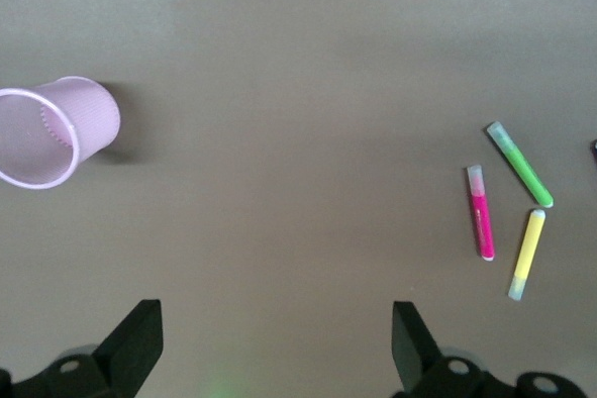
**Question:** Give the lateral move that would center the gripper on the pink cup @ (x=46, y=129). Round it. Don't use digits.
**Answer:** Left by ten inches

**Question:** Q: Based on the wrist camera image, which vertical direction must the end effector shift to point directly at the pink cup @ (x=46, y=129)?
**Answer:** Up

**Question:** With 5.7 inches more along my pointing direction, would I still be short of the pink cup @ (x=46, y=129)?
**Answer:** Yes

